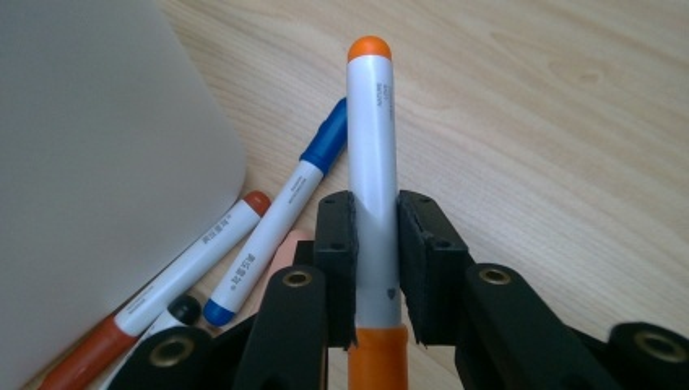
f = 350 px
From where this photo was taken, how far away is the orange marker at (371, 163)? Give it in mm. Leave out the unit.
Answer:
109
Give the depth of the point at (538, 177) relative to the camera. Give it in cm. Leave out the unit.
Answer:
18.5
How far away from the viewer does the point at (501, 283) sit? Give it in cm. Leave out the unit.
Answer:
6.9
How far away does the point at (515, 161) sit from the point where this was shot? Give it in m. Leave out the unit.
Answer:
0.189
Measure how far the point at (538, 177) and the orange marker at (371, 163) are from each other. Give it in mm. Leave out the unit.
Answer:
122
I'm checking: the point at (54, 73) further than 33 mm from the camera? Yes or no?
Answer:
yes
